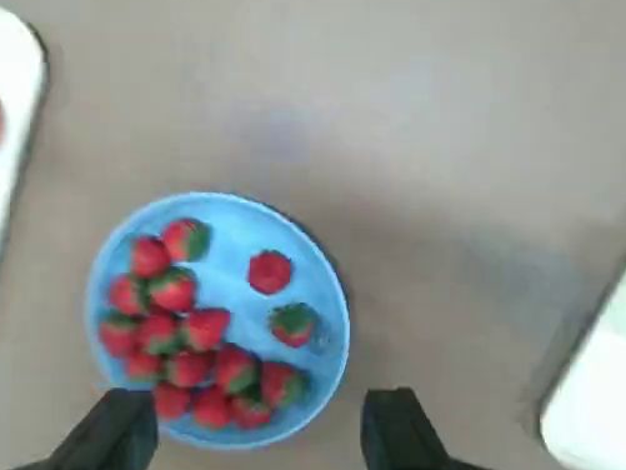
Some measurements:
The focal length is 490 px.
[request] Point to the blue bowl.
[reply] (315, 355)
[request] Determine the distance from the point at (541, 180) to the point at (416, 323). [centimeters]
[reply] 13.0 centimeters.
